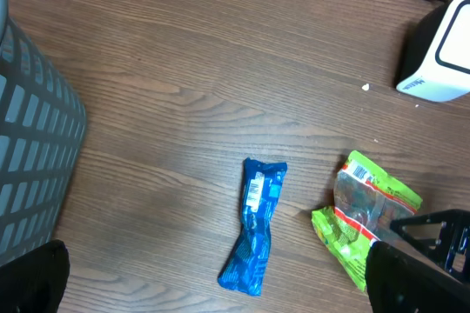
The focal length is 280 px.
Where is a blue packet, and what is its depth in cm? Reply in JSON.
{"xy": [242, 275], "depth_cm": 38.2}
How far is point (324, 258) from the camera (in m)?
0.421
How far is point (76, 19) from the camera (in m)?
0.409
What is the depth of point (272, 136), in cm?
42.4
